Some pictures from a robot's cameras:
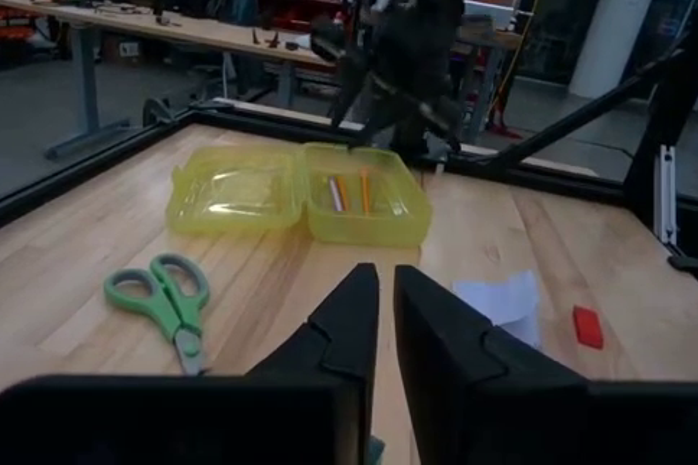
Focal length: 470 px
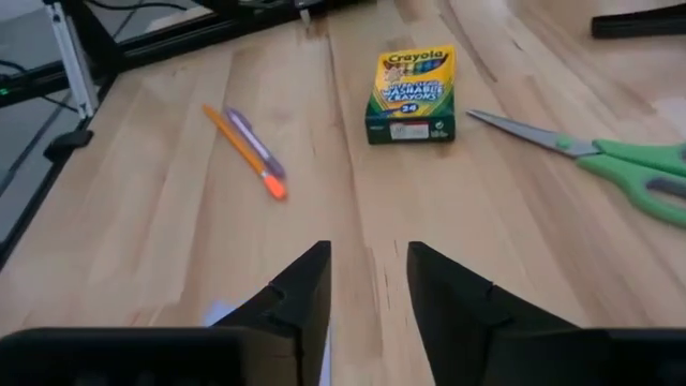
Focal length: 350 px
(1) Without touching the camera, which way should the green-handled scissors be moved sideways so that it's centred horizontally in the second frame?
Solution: left
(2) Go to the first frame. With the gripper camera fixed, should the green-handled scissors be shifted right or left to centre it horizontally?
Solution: right
